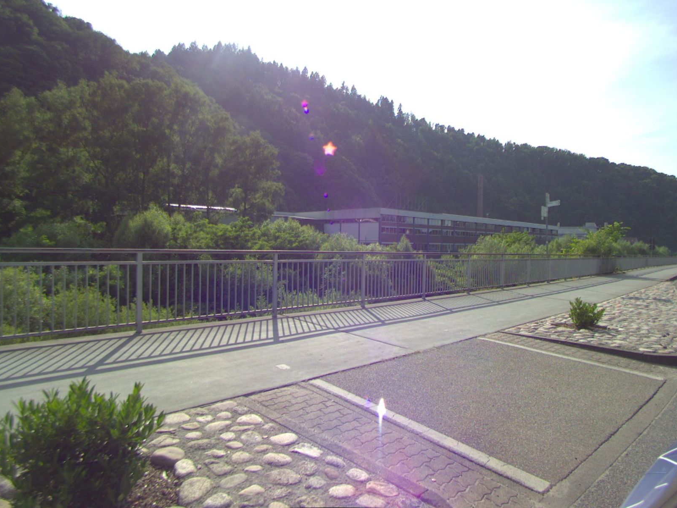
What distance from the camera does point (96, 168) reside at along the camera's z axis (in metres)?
59.6

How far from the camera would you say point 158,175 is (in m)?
61.4

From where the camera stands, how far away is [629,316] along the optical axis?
8.93m

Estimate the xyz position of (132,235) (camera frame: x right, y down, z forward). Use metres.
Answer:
(-17.02, -1.45, 34.50)

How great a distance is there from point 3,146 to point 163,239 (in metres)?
32.5

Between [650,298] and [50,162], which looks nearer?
[650,298]

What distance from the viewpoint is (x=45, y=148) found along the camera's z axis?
57.2 metres

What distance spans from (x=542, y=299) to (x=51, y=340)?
2146 cm

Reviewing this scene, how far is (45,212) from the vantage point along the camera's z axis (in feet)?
195

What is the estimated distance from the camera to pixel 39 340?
784 inches

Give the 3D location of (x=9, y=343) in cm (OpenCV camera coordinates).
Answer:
(-1464, 380, 1861)

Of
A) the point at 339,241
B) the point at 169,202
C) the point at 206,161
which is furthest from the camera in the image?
the point at 206,161

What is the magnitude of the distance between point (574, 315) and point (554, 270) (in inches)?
443

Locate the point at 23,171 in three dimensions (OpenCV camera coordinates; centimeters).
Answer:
(-4089, -1032, 5400)

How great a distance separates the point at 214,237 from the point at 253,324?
12.9 metres

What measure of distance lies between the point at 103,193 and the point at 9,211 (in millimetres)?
13180

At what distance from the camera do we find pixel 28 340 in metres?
19.5

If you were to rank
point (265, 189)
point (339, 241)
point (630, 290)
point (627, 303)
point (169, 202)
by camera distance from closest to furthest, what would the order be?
1. point (627, 303)
2. point (630, 290)
3. point (339, 241)
4. point (169, 202)
5. point (265, 189)

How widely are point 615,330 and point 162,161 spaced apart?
73.9 metres

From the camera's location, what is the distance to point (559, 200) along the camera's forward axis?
56.9 feet

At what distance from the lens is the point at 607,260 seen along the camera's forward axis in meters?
25.6

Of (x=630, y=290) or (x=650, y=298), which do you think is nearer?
(x=650, y=298)

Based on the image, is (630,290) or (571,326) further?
(630,290)
